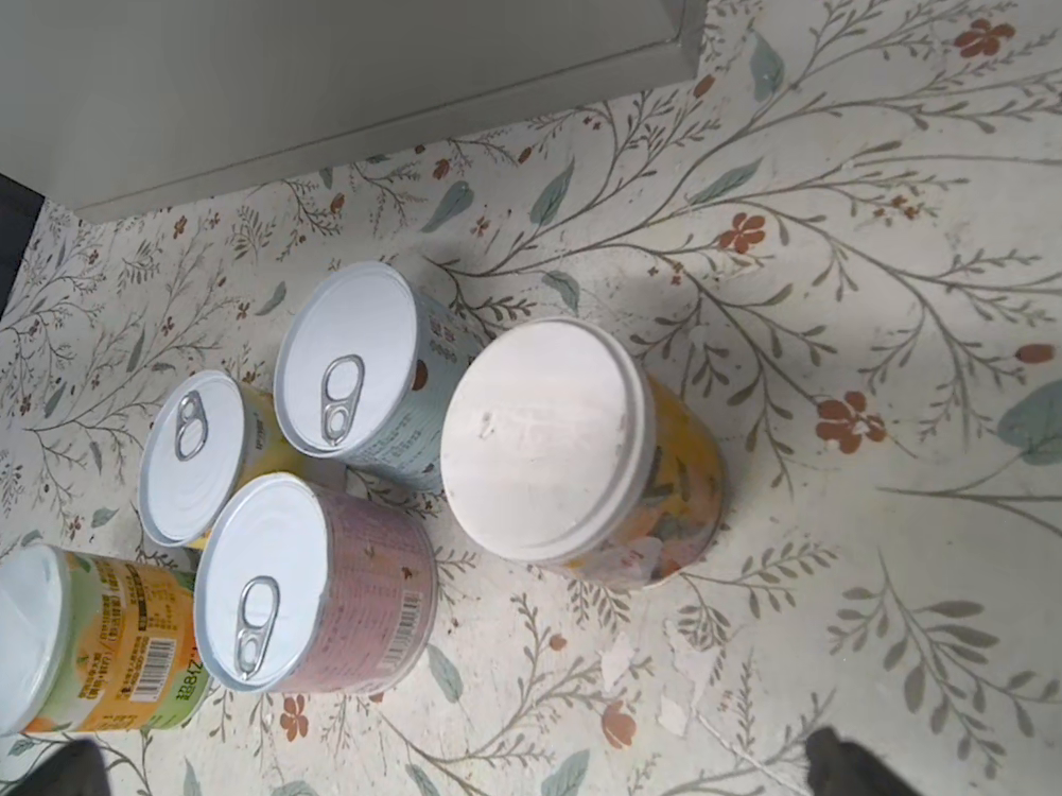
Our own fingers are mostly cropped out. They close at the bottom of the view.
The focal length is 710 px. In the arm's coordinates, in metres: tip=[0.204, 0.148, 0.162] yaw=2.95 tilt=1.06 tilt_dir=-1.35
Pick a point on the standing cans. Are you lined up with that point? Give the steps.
Standing cans: pixel (321, 569)
Spot straight below the gripper: (763, 762)
Gap right in the picture ≈ -0.121 m
Gap up in the picture ≈ 0.057 m
Picture right, in the arm's axes = (cos(yaw), sin(yaw)) = (cos(2.95), sin(2.95)) = (-0.982, 0.190)
Picture up, in the arm's axes = (-sin(yaw), cos(yaw)) = (-0.190, -0.982)
Move = gap right × picture right + gap up × picture up = -0.121 × (-0.982, 0.190) + 0.057 × (-0.190, -0.982) = (0.108, -0.079) m
Target = tip + move = (0.204, 0.148) + (0.108, -0.079) = (0.312, 0.069) m
Length of the move = √(0.108² + (-0.079)²) = 0.134 m
Lined up (within 0.02 m)? 0.134 ≥ 0.02, so no
